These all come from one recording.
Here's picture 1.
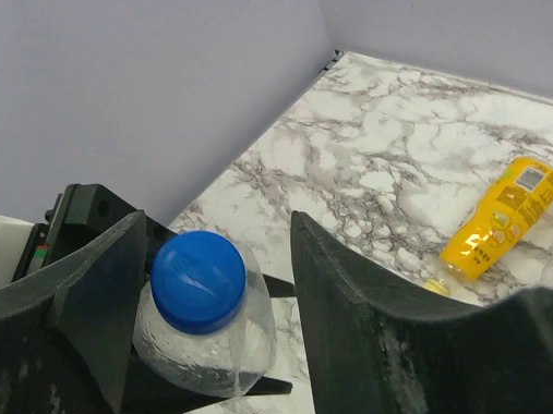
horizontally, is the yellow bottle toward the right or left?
Right
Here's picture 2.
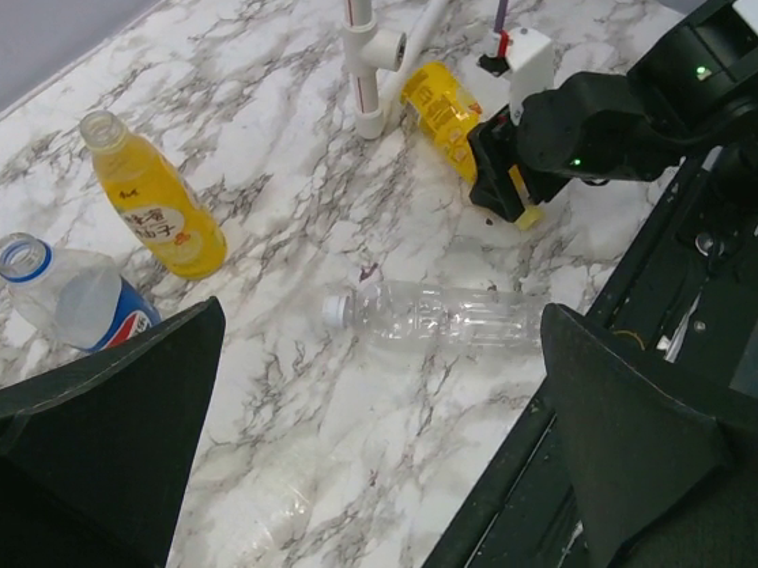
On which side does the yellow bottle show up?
Left
